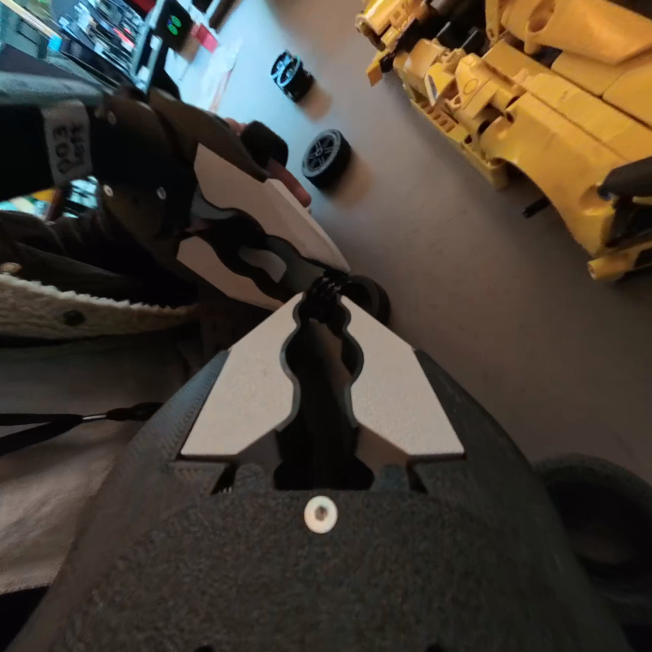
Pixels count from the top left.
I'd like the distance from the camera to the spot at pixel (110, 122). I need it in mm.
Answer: Approximately 148 millimeters
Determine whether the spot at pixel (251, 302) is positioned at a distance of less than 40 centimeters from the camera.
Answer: Yes
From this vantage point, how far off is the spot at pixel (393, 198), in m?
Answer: Approximately 0.188 meters
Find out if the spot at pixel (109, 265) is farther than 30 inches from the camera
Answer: No
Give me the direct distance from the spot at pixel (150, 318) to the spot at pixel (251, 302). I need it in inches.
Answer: Approximately 6.5 inches
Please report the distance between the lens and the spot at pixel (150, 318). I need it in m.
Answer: Approximately 0.278 meters
